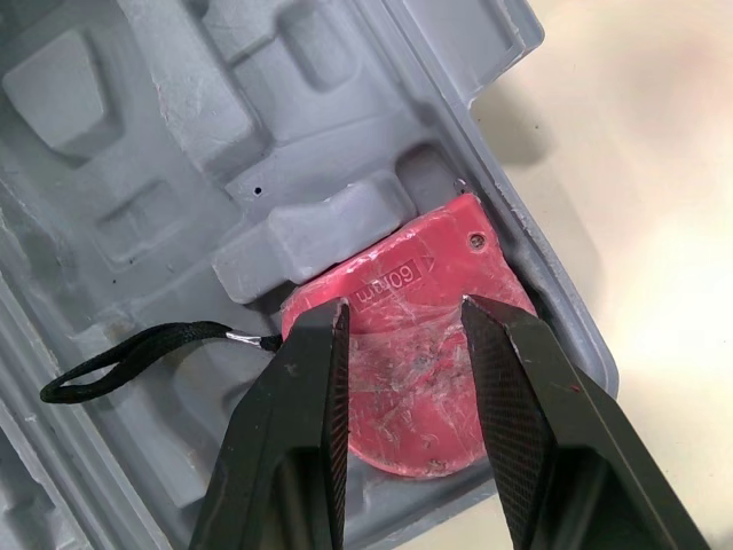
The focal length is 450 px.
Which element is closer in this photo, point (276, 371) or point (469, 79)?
point (276, 371)

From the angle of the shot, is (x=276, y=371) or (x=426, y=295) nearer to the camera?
(x=276, y=371)

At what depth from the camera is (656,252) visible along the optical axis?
0.355ft

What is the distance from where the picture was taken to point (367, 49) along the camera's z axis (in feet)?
0.346

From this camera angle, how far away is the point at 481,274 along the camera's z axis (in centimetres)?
9.8

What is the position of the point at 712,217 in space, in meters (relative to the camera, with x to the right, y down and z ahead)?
(0.083, -0.014, 0.107)

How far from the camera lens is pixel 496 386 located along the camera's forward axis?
0.270 feet

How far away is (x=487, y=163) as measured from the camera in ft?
0.329

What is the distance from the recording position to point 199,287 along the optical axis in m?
0.116

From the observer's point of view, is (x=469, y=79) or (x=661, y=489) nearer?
(x=661, y=489)

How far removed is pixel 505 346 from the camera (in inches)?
2.94

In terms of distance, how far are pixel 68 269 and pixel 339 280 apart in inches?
2.92

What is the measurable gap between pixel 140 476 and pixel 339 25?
12.0 centimetres

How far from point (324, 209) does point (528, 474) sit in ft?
0.220

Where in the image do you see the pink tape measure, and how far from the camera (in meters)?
(424, 378), 0.099 meters

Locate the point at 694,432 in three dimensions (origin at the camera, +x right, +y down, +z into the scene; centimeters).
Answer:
(8.1, 3.9, 10.9)

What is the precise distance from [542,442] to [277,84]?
0.097m

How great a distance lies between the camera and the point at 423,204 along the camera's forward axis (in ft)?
0.364
